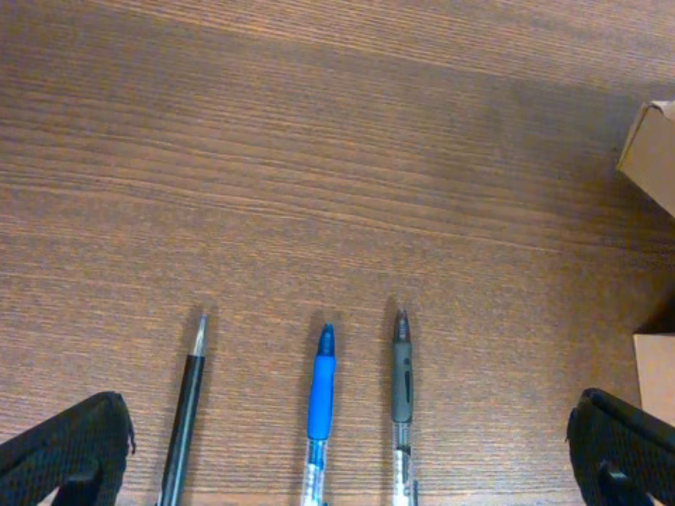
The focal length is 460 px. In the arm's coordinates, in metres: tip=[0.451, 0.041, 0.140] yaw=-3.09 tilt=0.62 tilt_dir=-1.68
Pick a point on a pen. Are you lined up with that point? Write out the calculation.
Pen: at (325, 363)
Spot straight below the gripper: (323, 362)
Error right in the picture ≈ 0.001 m
Error up in the picture ≈ 0.000 m
Picture right, in the arm's axes = (cos(yaw), sin(yaw)) = (cos(-3.09), sin(-3.09)) = (-0.999, -0.052)
Picture up, in the arm's axes = (-sin(yaw), cos(yaw)) = (0.052, -0.999)
Move = error right × picture right + error up × picture up = 0.001 × (-0.999, -0.052) + 0.000 × (0.052, -0.999) = (-0.001, 0.000) m
New position = tip + move = (0.451, 0.041) + (-0.001, 0.000) = (0.450, 0.041) m
Length of the move = √((-0.001)² + 0.000²) = 0.001 m
Lined up (within 0.02 m)? 0.001 < 0.02, so yes
